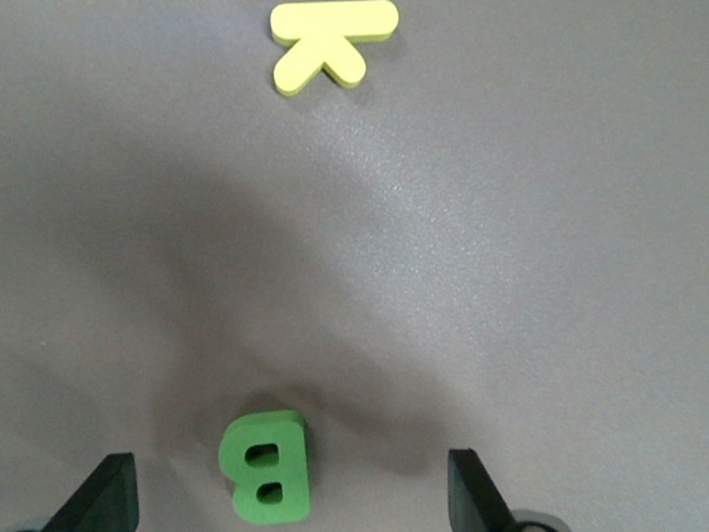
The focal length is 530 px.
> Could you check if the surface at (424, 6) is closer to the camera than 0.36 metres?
yes
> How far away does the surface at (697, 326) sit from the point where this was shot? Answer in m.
0.167
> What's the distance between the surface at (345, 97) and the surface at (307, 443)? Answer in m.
0.100
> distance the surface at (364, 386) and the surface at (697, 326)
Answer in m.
0.105
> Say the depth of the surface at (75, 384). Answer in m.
0.145
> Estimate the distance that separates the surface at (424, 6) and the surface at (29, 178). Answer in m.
0.117
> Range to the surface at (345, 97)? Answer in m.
0.146
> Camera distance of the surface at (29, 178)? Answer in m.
0.137
